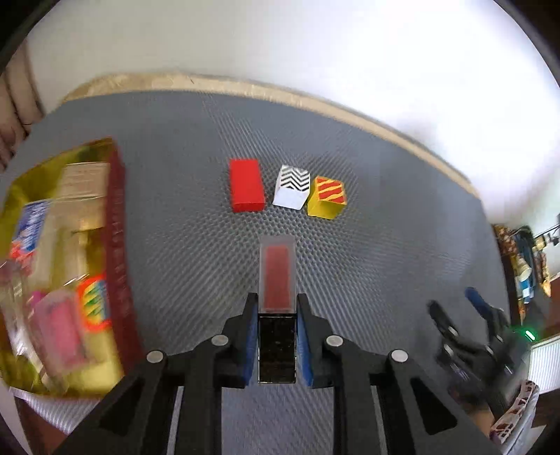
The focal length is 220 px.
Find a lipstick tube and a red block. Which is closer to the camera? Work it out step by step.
Lipstick tube: pixel (276, 272), depth ≈ 11.3 cm
Red block: pixel (246, 185), depth ≈ 19.4 cm
Comparison: 11.3 < 19.4
Closer to the camera: lipstick tube
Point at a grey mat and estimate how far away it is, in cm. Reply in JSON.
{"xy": [182, 147], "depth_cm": 22.0}
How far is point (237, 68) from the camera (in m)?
0.305
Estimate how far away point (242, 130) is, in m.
0.251
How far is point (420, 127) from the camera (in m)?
0.362
